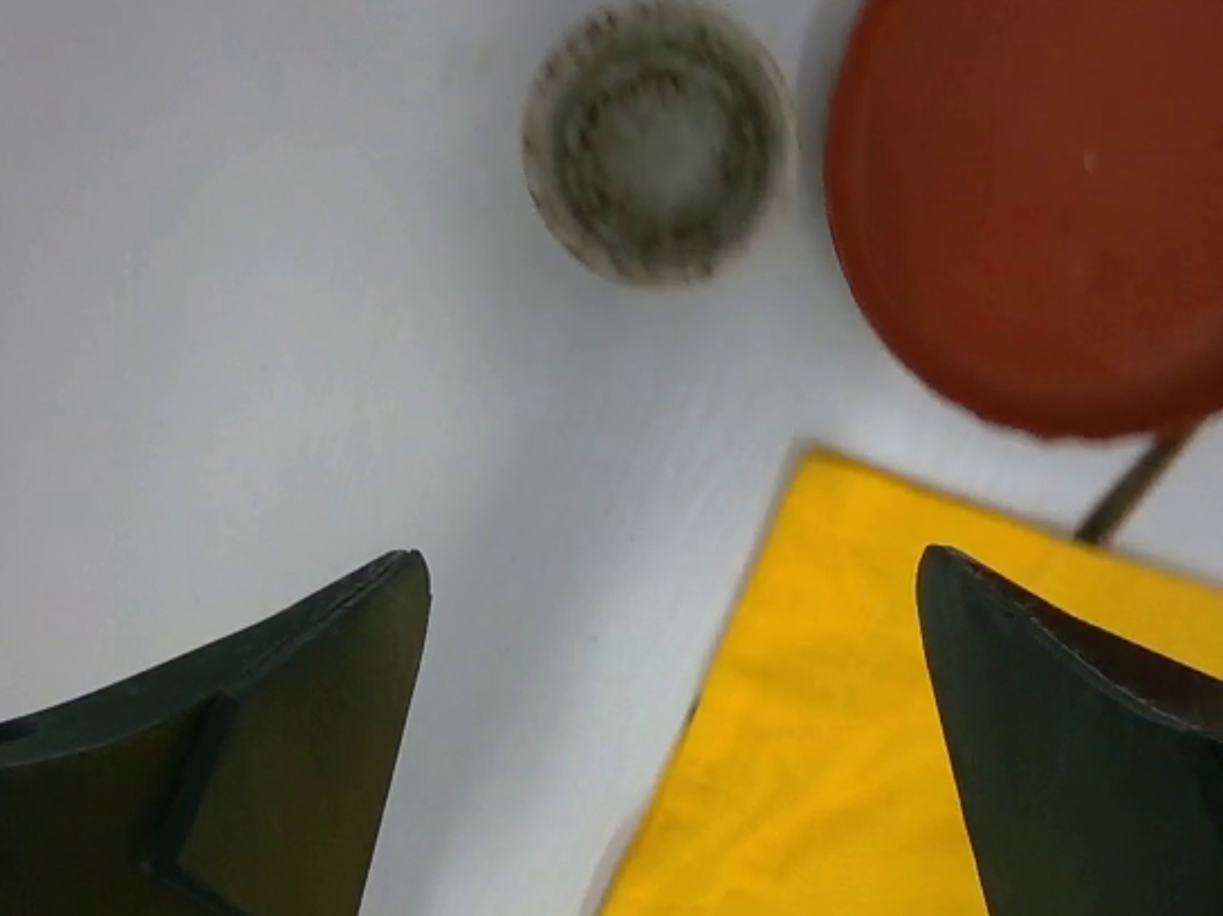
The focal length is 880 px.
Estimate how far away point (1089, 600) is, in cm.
30.1
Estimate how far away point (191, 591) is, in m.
0.300
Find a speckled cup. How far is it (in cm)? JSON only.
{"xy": [660, 131], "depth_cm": 25.9}
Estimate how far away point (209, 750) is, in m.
0.080
